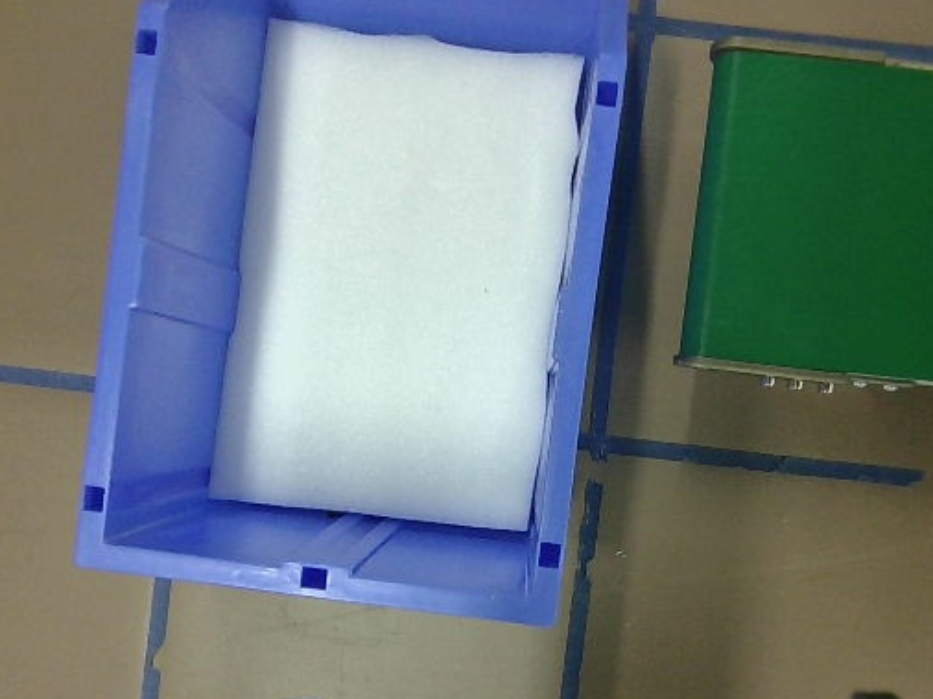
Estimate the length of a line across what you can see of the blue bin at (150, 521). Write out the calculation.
True size ≈ 20.0 cm
Opposite edges: (113, 242), (595, 297)
Apparent size = sqrt((595 - 113)^2 + (297 - 242)^2) = 485 px
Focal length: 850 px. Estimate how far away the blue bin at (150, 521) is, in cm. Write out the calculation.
Depth = focal length * true size / apparent size = 850 * 20.0 / 485 = 35.1 cm
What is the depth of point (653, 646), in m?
0.484
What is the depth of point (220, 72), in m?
0.409
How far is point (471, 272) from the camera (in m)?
0.454
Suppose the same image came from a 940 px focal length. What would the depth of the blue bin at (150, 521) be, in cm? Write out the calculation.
Depth = focal length * true size / apparent size = 940 * 20.0 / 485 = 38.8 cm
